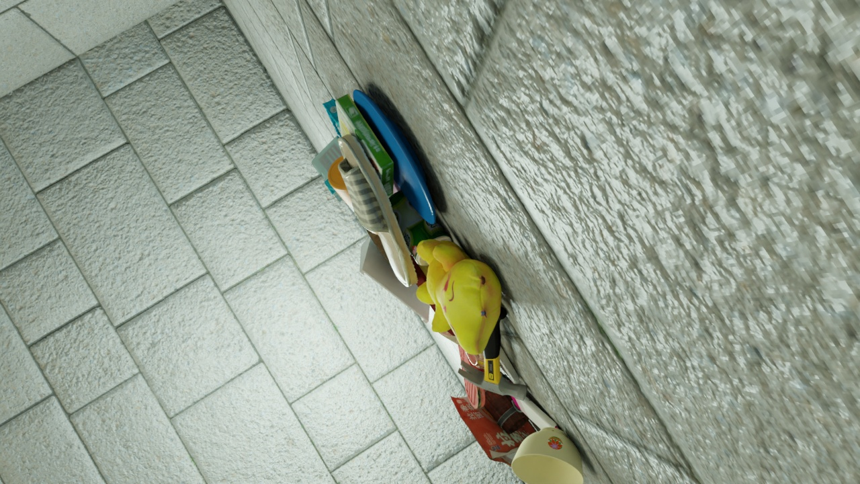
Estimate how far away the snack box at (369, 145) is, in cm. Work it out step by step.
Edge pixels: (335, 99), (393, 188)
Actual size parallel to the image plane ~ 17.1 cm
Size in pixels = sqrt((393 - 335)**2 + (188 - 99)**2) = 106 px
Focal length ~ 620 px
Depth = focal length * actual size / size in pixels = 620 * 17.1 / 106 = 100.0 cm
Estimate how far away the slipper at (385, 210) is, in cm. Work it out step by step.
Edge pixels: (340, 137), (410, 286)
Actual size parallel to the image plane ~ 26.1 cm
Size in pixels = sqrt((410 - 340)**2 + (286 - 137)**2) = 165 px
Depth = focal length * actual size / size in pixels = 620 * 26.1 / 165 = 98.1 cm
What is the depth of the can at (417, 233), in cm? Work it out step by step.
Edge pixels: (400, 190), (449, 241)
Actual size parallel to the image plane ~ 11.5 cm
Size in pixels = sqrt((449 - 400)**2 + (241 - 190)**2) = 71 px
Depth = focal length * actual size / size in pixels = 620 * 11.5 / 71 = 100.4 cm
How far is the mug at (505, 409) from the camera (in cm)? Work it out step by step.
Edge pixels: (486, 392), (520, 429)
Actual size parallel to the image plane ~ 10.8 cm
Size in pixels = sqrt((520 - 486)**2 + (429 - 392)**2) = 50 px
Depth = focal length * actual size / size in pixels = 620 * 10.8 / 50 = 133.9 cm
